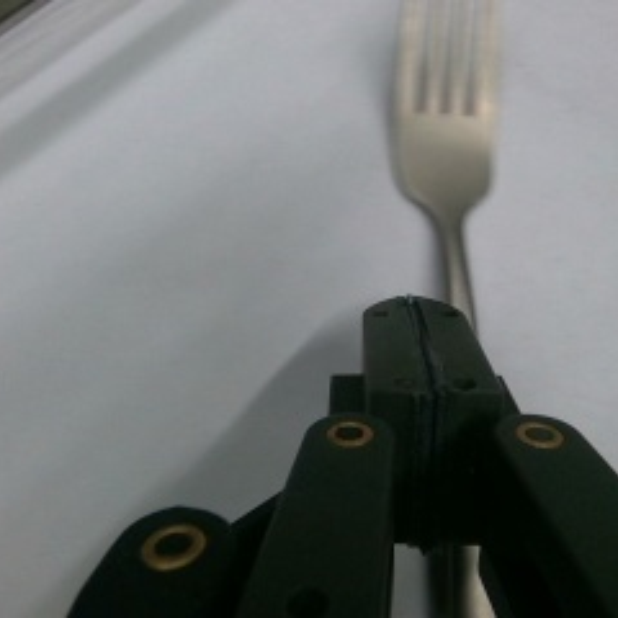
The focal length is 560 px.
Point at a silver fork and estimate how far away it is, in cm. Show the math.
Pixel: (446, 88)
Edges: (397, 157), (490, 162)
Size in the image = sqrt((490 - 397)^2 + (162 - 157)^2) = 93 px
Real size: about 2.1 cm
Distance = focal length * real size / size in the image = 560 * 2.1 / 93 = 12.6 cm
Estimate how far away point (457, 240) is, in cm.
12.1
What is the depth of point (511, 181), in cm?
12.8
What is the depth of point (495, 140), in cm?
13.2
